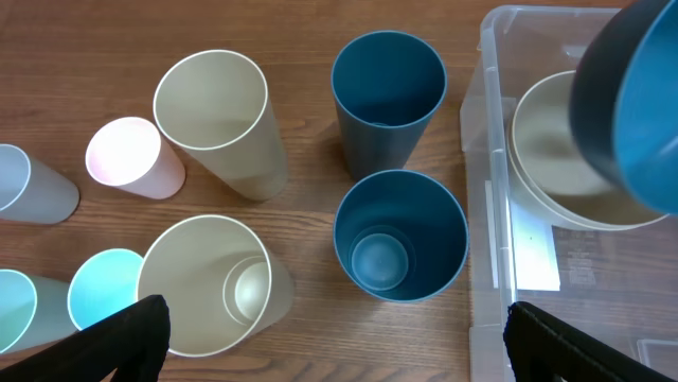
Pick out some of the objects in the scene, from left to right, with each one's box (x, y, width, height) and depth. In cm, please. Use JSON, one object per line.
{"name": "gray cup", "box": [0, 144, 79, 80], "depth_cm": 34.6}
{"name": "light blue cup", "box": [68, 248, 74, 82], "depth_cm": 33.8}
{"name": "light pink cup", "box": [86, 117, 99, 82], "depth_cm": 36.5}
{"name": "beige cup", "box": [137, 215, 156, 142], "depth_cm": 36.1}
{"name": "beige cup", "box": [154, 50, 134, 151], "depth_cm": 33.5}
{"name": "dark blue cup", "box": [332, 31, 115, 149], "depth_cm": 33.7}
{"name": "dark blue cup", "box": [334, 170, 134, 132], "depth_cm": 37.4}
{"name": "clear plastic bin", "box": [461, 6, 217, 376], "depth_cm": 37.0}
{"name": "beige bowl", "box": [507, 71, 158, 159], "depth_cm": 39.9}

